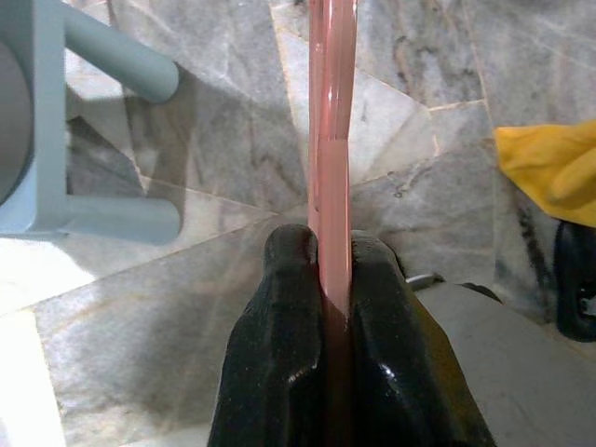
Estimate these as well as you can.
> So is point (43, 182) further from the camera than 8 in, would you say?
yes
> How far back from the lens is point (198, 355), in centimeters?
71.9 cm
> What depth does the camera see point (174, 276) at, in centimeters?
72.4 cm
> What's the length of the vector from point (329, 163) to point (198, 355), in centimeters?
72.4 cm
